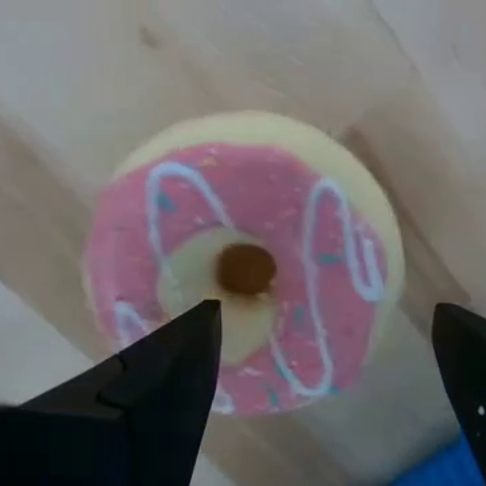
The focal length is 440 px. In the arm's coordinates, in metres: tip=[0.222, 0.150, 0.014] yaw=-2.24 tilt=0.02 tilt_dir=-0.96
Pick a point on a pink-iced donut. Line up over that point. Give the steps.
Pink-iced donut: pixel (216, 189)
Spot straight below the gripper: (330, 320)
Error right in the image: about -0.025 m
Error up in the image: about 0.034 m
Image right, in the arm's axes = (cos(yaw), sin(yaw)) = (cos(-2.24), sin(-2.24)) = (-0.620, -0.784)
Image up, in the arm's axes = (-sin(yaw), cos(yaw)) = (0.784, -0.620)
Move = error right * image right + error up * image up = -0.025 * (-0.620, -0.784) + 0.034 * (0.784, -0.620) = (0.042, -0.001) m
Target = tip + move = (0.222, 0.150) + (0.042, -0.001) = (0.264, 0.149) m
Length of the move = sqrt(0.042^2 + (-0.001)^2) = 0.042 m
Lined up to begin with (within 0.02 m)? 0.042 >= 0.02, so no
